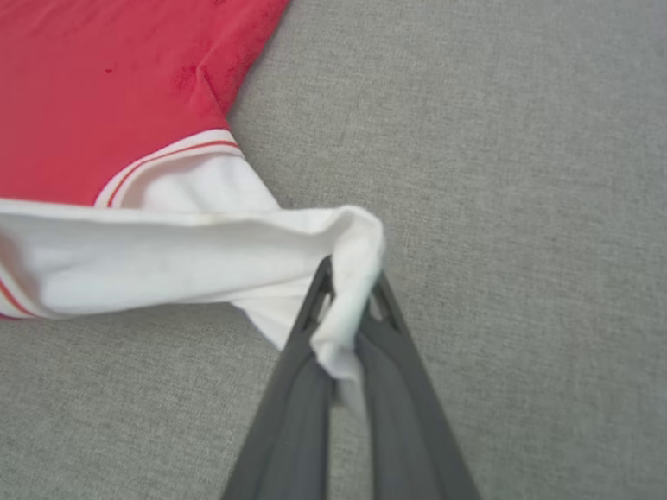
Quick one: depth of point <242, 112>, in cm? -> 21.6cm.
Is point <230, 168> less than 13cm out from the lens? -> No.
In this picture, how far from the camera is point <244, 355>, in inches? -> 6.5in.
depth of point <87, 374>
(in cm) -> 16.8cm.
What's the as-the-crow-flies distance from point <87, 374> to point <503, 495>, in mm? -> 163mm.
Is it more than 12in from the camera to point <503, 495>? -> No.
